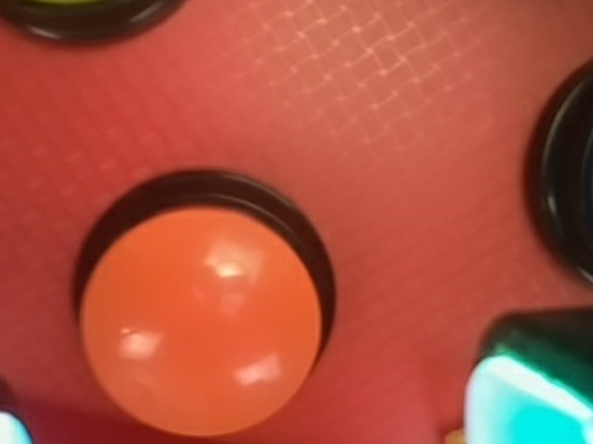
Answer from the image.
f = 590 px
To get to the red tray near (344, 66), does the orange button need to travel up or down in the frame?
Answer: up
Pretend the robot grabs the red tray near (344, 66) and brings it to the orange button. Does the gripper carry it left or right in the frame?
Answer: left
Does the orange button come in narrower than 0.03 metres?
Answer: no
